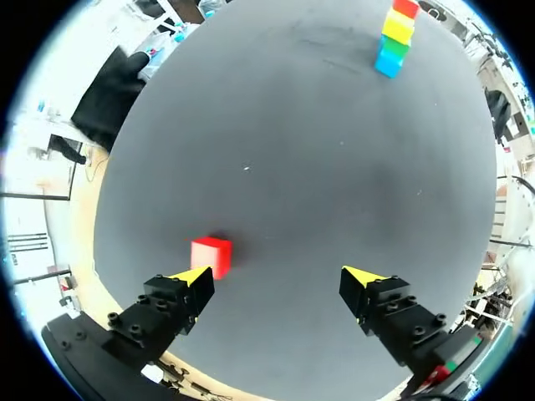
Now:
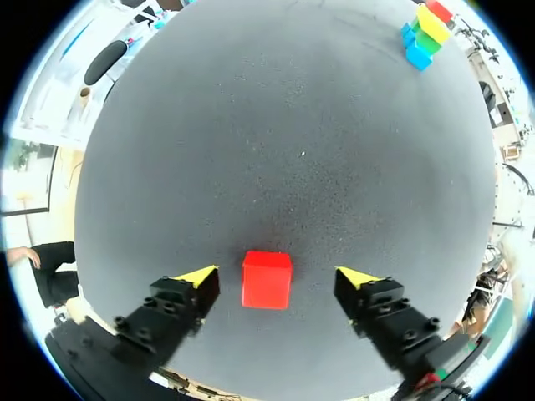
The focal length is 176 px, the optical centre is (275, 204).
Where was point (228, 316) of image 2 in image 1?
hidden
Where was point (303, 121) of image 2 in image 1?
[250, 142]
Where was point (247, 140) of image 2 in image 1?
[210, 158]
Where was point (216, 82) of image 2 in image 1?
[196, 113]
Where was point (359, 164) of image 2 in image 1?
[294, 175]
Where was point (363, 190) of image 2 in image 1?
[296, 197]
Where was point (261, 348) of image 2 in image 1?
[214, 322]
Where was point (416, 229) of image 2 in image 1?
[362, 238]
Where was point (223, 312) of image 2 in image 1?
hidden
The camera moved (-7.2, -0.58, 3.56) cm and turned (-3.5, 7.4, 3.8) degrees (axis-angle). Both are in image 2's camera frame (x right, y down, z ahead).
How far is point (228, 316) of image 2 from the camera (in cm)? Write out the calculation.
Match in image 1: hidden, so can't triangulate
Estimated depth ≈ 12.9 cm
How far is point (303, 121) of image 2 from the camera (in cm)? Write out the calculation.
Match in image 1: (250, 142)
Lens distortion: too large to triangulate
Estimated depth ≈ 12.4 cm
